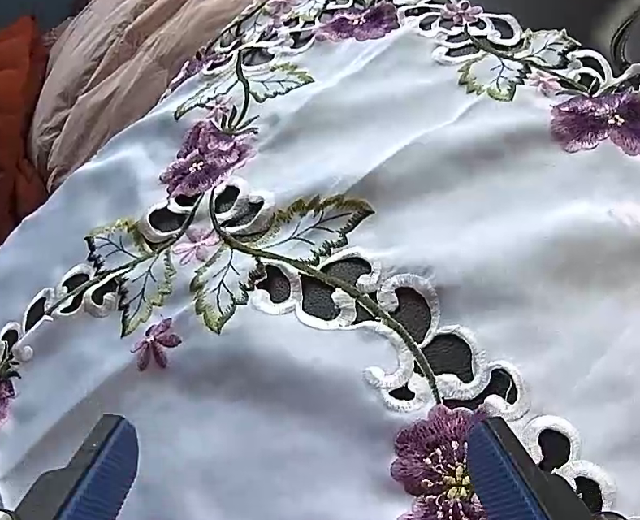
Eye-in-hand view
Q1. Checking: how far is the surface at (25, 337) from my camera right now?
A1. 27.1 cm.

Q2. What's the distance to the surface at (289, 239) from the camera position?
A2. 24.1 cm.

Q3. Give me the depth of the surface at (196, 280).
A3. 24.4 cm.

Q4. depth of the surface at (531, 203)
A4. 20.7 cm.

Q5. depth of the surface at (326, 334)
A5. 20.6 cm.

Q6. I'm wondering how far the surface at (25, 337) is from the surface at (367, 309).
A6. 21.5 cm.

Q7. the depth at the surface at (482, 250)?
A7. 20.3 cm.

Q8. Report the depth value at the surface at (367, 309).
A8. 20.7 cm.

